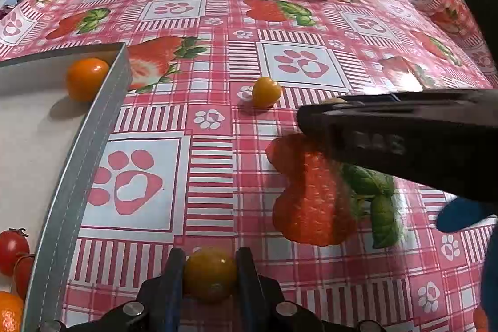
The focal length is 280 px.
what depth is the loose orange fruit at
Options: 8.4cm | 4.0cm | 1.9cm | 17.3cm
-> 17.3cm
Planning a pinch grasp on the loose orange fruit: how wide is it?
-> 2.1cm
